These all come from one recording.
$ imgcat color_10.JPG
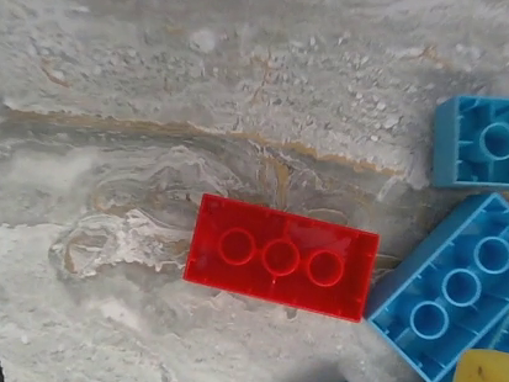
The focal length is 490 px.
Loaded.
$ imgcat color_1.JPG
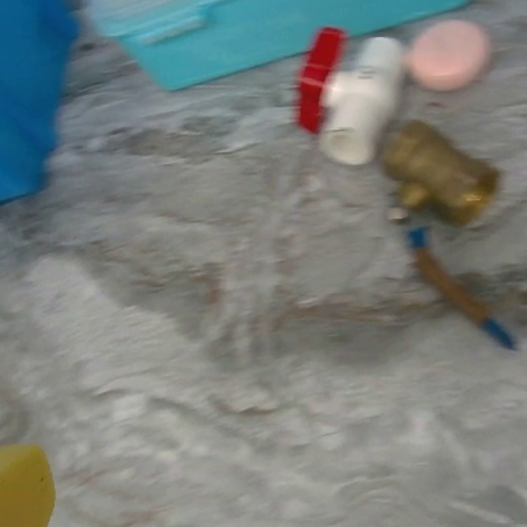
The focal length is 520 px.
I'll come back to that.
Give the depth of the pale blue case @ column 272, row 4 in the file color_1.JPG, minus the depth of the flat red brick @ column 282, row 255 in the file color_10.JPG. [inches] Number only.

6.4

